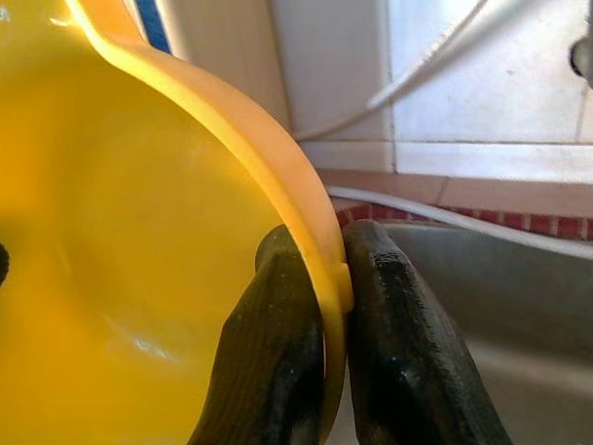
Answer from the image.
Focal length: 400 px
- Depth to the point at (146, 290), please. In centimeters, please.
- Roughly 13.7 centimeters.
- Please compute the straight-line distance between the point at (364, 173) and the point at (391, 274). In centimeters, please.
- Roughly 37.8 centimeters.
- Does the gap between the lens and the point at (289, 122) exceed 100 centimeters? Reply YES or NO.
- NO.
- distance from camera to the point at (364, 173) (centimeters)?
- Roughly 43.5 centimeters.
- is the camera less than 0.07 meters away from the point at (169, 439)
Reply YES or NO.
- NO.
